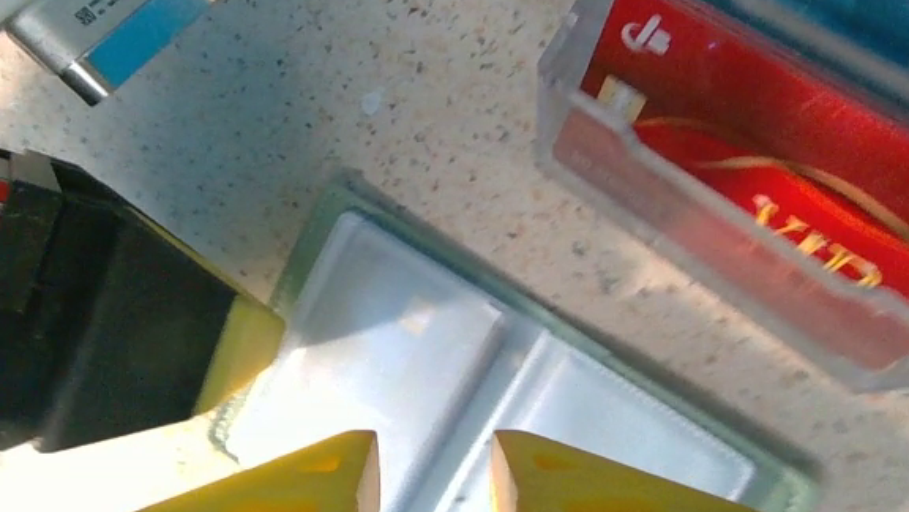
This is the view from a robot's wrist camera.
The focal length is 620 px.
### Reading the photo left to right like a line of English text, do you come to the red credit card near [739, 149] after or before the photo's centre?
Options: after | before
after

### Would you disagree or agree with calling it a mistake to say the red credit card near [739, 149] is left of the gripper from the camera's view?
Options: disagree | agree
agree

